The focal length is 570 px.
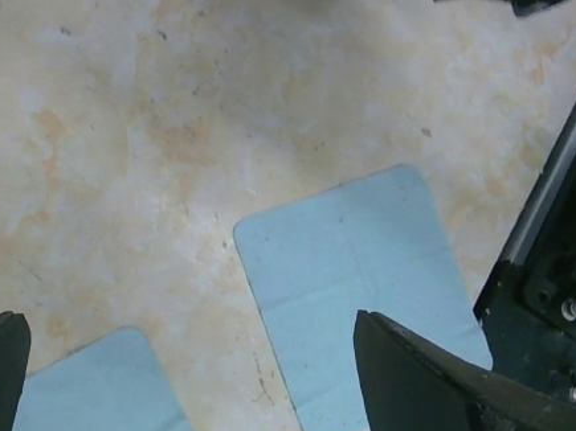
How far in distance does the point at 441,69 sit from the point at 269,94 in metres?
0.128

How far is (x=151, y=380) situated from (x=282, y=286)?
0.094 m

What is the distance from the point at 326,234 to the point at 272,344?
0.075 meters

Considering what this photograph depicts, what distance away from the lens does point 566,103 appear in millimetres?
450

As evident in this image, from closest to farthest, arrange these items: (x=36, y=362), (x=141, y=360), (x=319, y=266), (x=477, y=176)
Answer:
(x=36, y=362)
(x=141, y=360)
(x=319, y=266)
(x=477, y=176)

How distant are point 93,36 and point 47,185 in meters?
0.094

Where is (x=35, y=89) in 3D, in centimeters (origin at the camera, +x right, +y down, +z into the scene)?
(-14.1, -7.2, 30.7)

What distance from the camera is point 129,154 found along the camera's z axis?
32.0 centimetres

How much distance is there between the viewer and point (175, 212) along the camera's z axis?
32.4 cm

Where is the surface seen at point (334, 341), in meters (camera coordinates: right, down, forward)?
(0.027, 0.075, 0.345)

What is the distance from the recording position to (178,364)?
1.006 feet

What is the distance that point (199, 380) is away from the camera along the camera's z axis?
1.015 feet

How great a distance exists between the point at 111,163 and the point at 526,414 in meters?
0.270

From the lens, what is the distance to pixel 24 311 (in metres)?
0.281

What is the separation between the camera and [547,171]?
0.432m

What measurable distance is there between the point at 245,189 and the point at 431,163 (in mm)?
130

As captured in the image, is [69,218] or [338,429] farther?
[338,429]

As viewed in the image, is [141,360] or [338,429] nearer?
[141,360]

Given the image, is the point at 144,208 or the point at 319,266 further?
the point at 319,266

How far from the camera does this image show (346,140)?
37.6cm

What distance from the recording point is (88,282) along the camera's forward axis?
0.973 ft

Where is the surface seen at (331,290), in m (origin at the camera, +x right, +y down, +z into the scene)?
(0.025, 0.045, 0.351)

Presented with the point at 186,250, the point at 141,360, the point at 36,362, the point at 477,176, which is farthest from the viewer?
the point at 477,176
